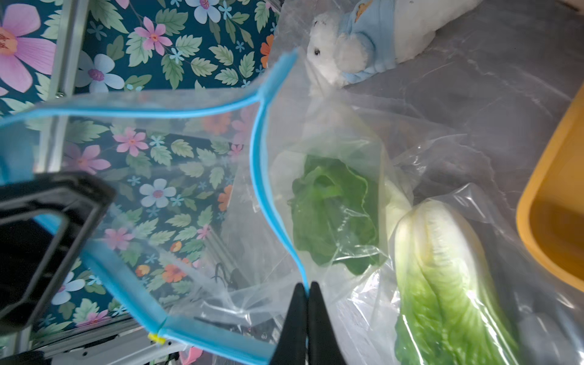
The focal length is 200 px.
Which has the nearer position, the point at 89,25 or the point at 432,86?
the point at 432,86

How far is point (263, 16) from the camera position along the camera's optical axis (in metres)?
0.643

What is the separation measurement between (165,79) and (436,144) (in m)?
0.639

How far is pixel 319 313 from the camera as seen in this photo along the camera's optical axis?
0.074 meters

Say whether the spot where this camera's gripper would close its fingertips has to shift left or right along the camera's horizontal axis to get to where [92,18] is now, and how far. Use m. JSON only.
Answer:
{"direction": "left", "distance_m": 0.438}

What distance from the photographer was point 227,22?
0.586m

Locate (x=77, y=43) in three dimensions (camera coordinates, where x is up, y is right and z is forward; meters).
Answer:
(0.250, -0.451, 0.408)

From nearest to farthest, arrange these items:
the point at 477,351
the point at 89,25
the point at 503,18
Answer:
the point at 477,351 → the point at 503,18 → the point at 89,25

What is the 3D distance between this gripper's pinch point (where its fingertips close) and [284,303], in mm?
412

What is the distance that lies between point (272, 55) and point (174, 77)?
277mm

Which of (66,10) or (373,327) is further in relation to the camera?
(66,10)

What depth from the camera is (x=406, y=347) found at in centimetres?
21.7

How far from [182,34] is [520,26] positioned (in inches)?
26.36

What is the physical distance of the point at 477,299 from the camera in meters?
0.189

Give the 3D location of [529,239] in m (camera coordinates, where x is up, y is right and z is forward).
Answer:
(-0.052, 0.204, 0.182)

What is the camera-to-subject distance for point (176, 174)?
625 mm

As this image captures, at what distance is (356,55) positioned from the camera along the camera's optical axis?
0.273 metres

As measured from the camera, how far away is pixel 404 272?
231mm

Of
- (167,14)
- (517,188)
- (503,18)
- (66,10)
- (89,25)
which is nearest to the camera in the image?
(517,188)

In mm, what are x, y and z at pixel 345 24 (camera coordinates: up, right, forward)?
(219, 67, 312)

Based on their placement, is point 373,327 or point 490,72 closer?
point 490,72

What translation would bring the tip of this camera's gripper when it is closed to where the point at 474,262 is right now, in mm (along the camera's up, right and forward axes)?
(-25, 166, 101)

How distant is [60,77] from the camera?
1.327ft

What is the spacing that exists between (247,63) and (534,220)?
72.3 cm

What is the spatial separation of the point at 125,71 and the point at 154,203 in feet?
1.090

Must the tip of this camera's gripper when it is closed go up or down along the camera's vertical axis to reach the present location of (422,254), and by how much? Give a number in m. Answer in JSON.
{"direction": "down", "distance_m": 0.026}

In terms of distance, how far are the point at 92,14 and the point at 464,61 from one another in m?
0.697
